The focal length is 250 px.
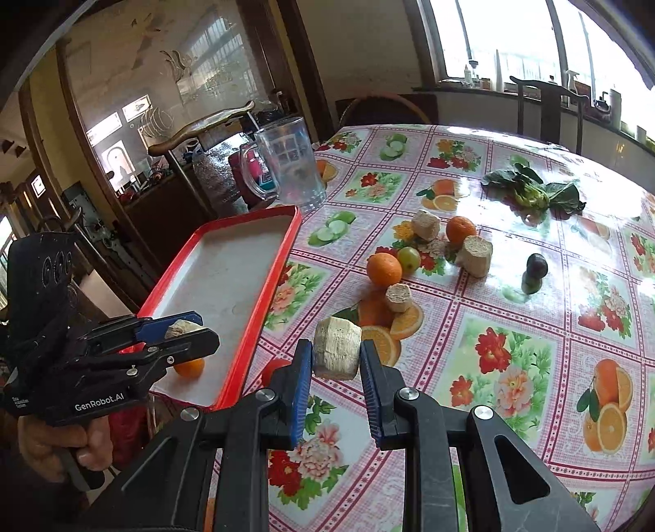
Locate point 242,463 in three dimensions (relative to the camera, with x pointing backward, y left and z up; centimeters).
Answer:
(-4.9, 2.3, -4.7)

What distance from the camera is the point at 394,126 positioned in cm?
46.6

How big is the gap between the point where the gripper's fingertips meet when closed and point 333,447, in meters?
0.088

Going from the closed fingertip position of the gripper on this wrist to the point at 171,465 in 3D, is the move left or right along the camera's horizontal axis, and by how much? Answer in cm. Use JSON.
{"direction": "left", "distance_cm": 4.4}

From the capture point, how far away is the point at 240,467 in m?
0.048

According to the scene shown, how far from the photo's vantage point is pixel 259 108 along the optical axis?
3.919ft

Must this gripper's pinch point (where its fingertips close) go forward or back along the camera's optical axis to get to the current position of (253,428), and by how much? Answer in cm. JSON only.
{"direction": "back", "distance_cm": 6.7}

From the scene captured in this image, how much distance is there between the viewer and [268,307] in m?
0.261

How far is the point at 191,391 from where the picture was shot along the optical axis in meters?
0.210

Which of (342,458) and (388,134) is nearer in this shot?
(342,458)

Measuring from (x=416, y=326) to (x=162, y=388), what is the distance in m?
0.279

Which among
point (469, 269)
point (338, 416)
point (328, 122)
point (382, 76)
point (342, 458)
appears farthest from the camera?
point (328, 122)

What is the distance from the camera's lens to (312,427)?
6.67 inches

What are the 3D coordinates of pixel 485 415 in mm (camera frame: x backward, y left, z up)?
(-62, -49, -43)

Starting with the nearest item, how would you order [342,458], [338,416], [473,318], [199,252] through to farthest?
[342,458] → [338,416] → [473,318] → [199,252]

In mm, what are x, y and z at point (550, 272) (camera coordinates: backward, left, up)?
(-203, -241, 10)

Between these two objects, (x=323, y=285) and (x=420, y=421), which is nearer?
(x=420, y=421)

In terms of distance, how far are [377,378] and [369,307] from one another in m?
0.151

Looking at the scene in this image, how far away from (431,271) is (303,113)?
1649 mm

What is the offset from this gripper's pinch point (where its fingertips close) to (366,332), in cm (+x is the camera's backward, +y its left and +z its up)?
(-9.3, -2.8, -0.9)

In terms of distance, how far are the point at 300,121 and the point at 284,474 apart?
41.5 cm

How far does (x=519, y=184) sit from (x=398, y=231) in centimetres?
21.5

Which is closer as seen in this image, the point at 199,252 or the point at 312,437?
the point at 312,437

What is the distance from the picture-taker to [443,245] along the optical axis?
274 millimetres

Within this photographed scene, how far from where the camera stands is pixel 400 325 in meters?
0.217

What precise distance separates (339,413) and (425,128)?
53.0 centimetres

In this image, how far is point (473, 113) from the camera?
108.9 cm
